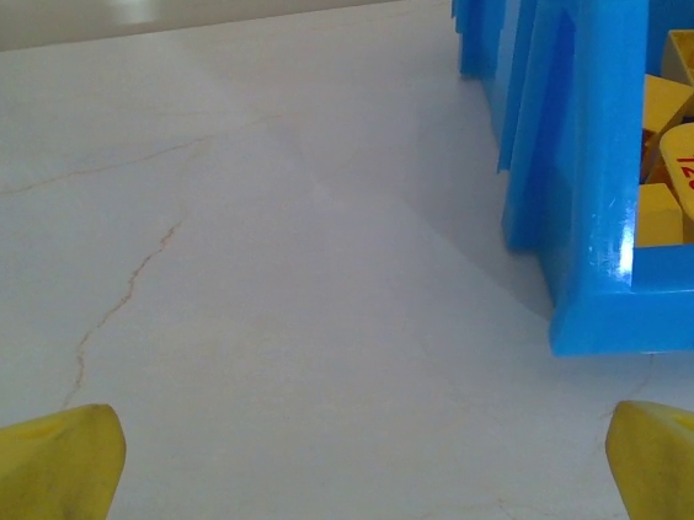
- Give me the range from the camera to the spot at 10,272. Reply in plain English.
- The spot at 10,272 sits 8.8 inches from the camera.
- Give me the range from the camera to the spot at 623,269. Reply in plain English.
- The spot at 623,269 sits 4.5 inches from the camera.
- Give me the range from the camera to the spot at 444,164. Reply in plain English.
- The spot at 444,164 sits 9.4 inches from the camera.
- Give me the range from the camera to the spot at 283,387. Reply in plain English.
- The spot at 283,387 sits 6.7 inches from the camera.
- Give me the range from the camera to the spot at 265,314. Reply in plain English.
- The spot at 265,314 sits 7.6 inches from the camera.
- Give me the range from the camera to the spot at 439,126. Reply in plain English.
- The spot at 439,126 sits 10.2 inches from the camera.
